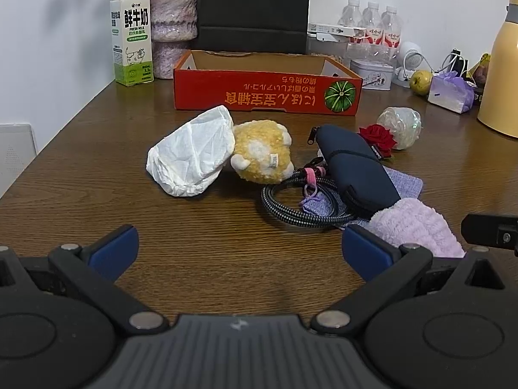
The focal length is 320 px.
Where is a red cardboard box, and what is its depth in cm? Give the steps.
Pixel: (307, 84)
Opposite edges: (174, 79), (361, 86)
Size in pixels = √((361 − 174)² + (86 − 79)²) = 187 px
Actual size ≈ 32.2 cm
Distance = focal length × actual size ÷ size in pixels = 320 × 32.2 ÷ 187 = 55.1 cm
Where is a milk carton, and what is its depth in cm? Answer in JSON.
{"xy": [131, 26], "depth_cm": 63.3}
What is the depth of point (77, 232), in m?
0.251
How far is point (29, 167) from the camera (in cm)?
34.4
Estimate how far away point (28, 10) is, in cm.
72.0
